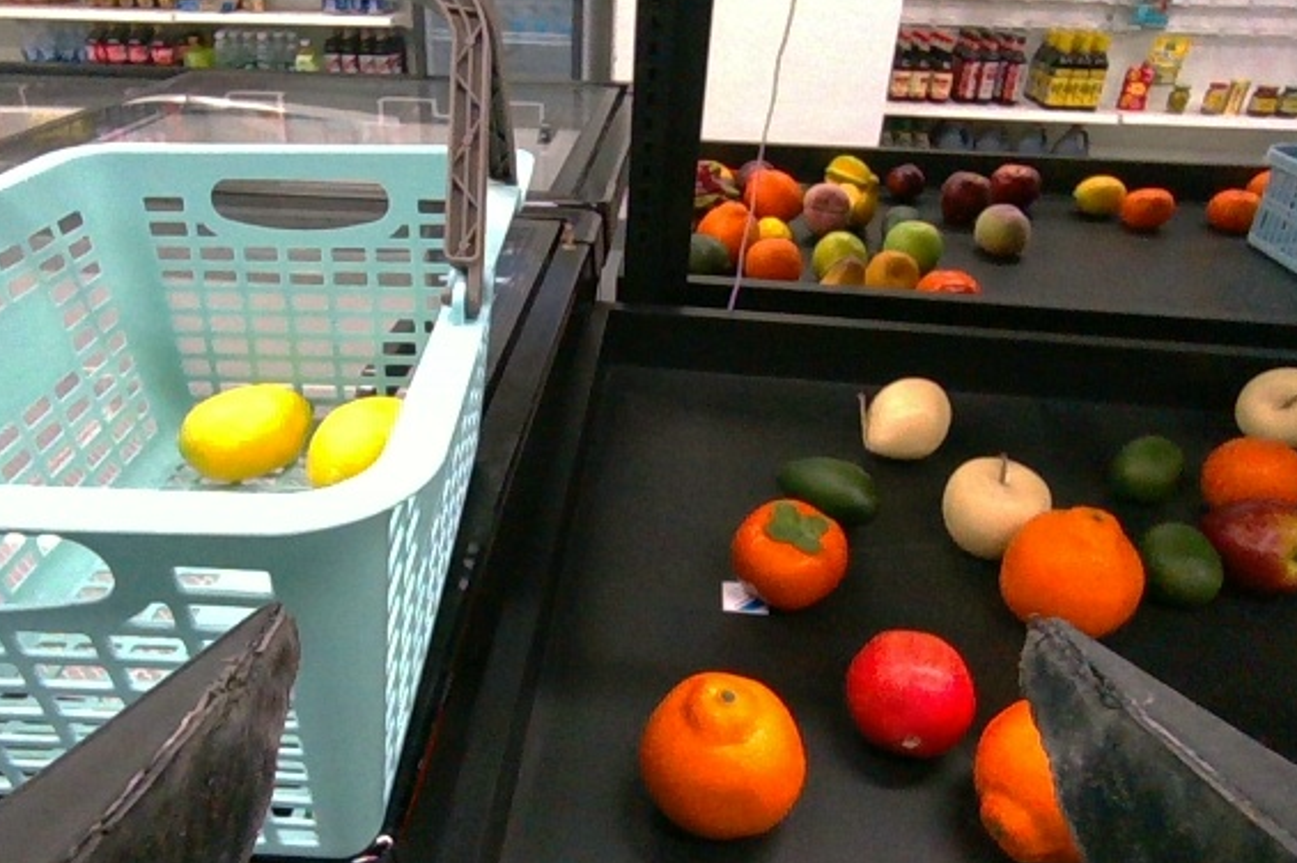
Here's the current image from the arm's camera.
Q: Before I do anything, I need to know how wide the red fruit located at (912, 689) is. Reply in plain English.
A: Width-wise, the red fruit located at (912, 689) comes in at 7.9cm.
Q: What is the depth value of the red fruit located at (912, 689)? Reply in plain English.
A: The depth of the red fruit located at (912, 689) is 55.7cm.
Q: Give me the width of the persimmon located at (786, 551), please. Reply in plain English.
A: In reality, the persimmon located at (786, 551) is 8.5cm wide.
Q: What's the camera depth reading for the teal basket located at (145, 581)? Reply in plain English.
A: The teal basket located at (145, 581) sits 24.0cm from the camera.
Q: Range to the persimmon located at (786, 551)? Reply in plain English.
A: The camera is separated from the persimmon located at (786, 551) by 67.8cm.
Q: What distance separates the shelf located at (625, 811) from the camera? Reply in plain English.
A: From where the picture was taken, the shelf located at (625, 811) is about 54.2cm away.
